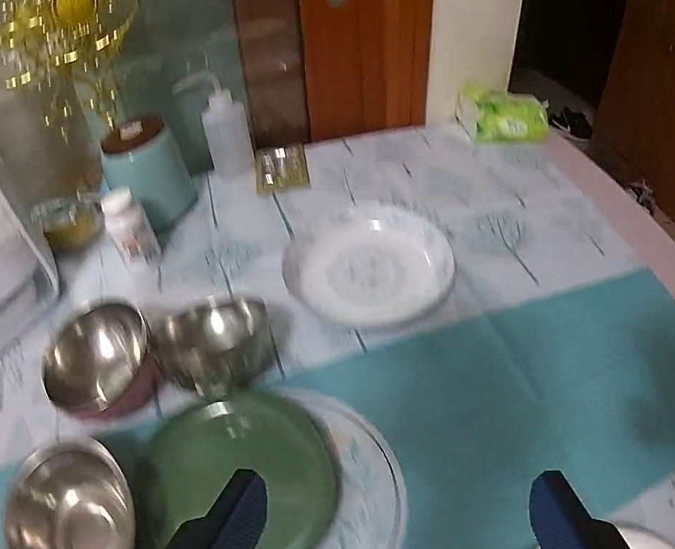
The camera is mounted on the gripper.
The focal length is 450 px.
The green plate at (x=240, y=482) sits 10 cm from the camera.
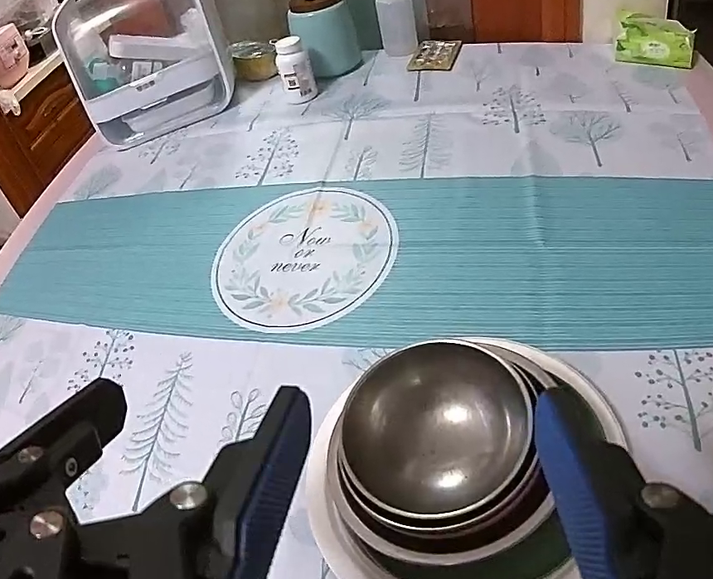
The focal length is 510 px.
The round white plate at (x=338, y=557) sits 31 cm from the camera.
